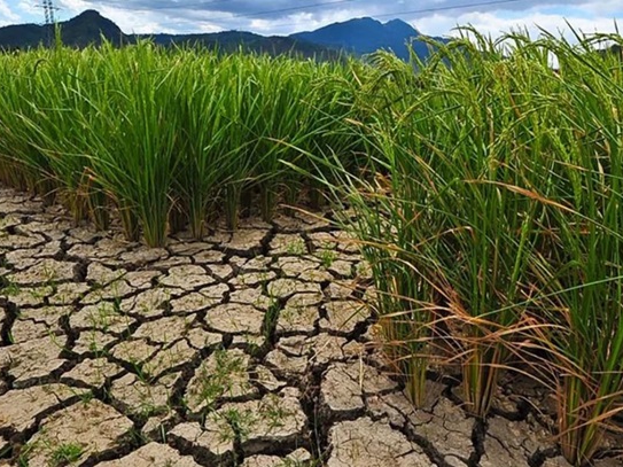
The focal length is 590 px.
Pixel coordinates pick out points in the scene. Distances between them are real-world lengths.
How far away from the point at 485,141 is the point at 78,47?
3.30m

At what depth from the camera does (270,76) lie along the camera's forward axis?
2.65 metres

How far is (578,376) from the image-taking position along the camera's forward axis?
117cm

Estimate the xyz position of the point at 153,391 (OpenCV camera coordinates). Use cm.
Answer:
(-41, 41, 149)

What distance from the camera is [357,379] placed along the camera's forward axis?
60.8 inches

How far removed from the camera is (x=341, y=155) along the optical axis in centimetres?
276

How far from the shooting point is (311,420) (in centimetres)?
142

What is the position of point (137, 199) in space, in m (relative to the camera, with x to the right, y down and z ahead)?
(-0.68, -0.14, 2.27)

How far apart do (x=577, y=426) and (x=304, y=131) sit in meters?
1.63

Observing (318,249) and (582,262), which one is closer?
(582,262)

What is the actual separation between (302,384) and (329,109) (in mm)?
1474

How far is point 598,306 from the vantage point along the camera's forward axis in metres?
1.15

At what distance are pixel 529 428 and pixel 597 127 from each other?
0.68 m

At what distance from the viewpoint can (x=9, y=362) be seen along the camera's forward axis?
1.61 m

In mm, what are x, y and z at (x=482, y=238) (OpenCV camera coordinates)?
(347, 9, 1231)

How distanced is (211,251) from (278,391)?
0.94m

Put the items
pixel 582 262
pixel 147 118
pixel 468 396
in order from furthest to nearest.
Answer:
pixel 147 118, pixel 468 396, pixel 582 262

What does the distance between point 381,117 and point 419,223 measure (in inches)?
12.7

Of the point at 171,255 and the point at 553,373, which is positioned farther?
the point at 171,255

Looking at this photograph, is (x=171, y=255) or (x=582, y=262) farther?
(x=171, y=255)

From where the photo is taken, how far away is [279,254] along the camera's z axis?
7.58 ft

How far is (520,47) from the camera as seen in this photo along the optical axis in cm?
154

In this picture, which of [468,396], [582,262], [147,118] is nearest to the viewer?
[582,262]
